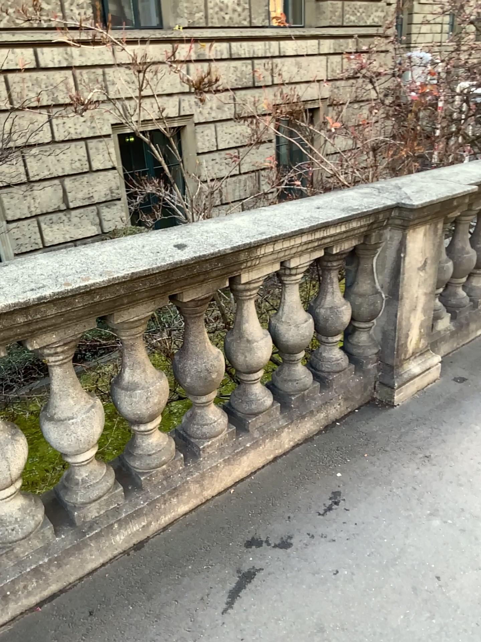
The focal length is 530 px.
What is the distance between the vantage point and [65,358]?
1.64 metres

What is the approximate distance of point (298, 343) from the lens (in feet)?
7.59

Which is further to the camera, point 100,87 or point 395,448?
point 395,448

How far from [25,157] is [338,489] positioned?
1812 mm

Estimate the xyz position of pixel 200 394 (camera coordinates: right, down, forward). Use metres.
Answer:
(-0.15, 0.30, 2.01)

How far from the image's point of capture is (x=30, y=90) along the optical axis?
204 cm

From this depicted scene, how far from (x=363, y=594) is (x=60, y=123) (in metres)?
2.13

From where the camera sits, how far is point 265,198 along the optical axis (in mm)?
2846

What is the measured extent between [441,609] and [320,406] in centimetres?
98

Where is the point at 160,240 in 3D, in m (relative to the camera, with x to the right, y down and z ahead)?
(-0.25, -0.23, 1.66)

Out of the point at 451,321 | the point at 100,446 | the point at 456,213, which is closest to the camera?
the point at 100,446

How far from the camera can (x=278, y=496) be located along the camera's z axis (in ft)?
6.93

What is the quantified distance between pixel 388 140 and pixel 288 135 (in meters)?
0.64

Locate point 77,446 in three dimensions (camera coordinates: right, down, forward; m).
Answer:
(-0.52, 0.42, 1.69)

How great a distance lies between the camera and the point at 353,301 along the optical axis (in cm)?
259

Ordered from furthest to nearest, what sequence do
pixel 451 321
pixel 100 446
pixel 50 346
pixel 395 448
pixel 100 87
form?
pixel 451 321 > pixel 395 448 > pixel 100 87 > pixel 100 446 > pixel 50 346

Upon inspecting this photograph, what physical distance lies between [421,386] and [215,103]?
5.92ft

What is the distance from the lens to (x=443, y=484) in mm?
2158

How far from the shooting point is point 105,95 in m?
2.18

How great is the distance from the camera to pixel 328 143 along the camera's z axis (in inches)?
119

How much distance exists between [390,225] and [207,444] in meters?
1.22

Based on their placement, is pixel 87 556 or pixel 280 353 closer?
pixel 87 556

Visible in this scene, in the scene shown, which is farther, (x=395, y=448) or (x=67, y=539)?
(x=395, y=448)
